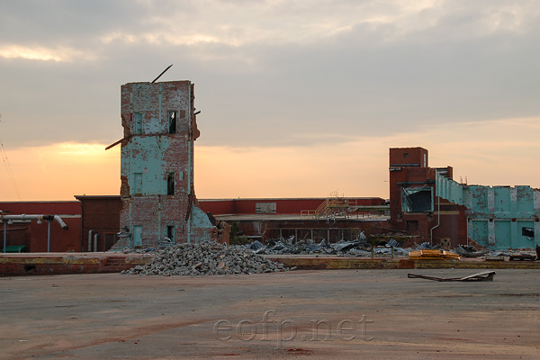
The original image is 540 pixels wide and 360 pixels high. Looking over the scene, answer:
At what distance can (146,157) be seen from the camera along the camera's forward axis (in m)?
41.9

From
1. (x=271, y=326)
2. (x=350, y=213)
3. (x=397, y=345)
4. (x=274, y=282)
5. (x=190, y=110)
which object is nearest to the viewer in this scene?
(x=397, y=345)

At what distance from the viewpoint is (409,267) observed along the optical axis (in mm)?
27719

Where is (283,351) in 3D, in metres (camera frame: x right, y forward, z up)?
(0.23, 11.11, -2.79)

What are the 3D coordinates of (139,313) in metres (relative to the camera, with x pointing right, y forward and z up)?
(-2.98, 15.64, -3.06)

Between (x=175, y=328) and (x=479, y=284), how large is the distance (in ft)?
33.6

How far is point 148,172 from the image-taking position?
138 ft

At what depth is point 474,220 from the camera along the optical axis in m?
48.0

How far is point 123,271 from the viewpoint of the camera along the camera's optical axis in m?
29.5

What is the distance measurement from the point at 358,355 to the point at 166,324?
4807mm

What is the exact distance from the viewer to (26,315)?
15.7m

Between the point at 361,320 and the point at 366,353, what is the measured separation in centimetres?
293

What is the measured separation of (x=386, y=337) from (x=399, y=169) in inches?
1329

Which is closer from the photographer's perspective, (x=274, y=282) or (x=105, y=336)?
(x=105, y=336)

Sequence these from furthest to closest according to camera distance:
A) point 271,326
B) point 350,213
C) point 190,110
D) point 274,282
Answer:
1. point 350,213
2. point 190,110
3. point 274,282
4. point 271,326

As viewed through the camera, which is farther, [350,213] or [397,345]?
[350,213]

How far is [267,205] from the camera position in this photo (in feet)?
205

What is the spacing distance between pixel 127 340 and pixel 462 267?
17722 mm

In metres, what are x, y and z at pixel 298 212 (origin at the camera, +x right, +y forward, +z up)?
(2.54, 61.19, -2.94)

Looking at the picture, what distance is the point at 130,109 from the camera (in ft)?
138

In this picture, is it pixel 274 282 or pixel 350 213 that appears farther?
pixel 350 213

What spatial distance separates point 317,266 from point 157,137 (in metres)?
16.6

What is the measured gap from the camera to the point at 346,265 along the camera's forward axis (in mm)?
28719
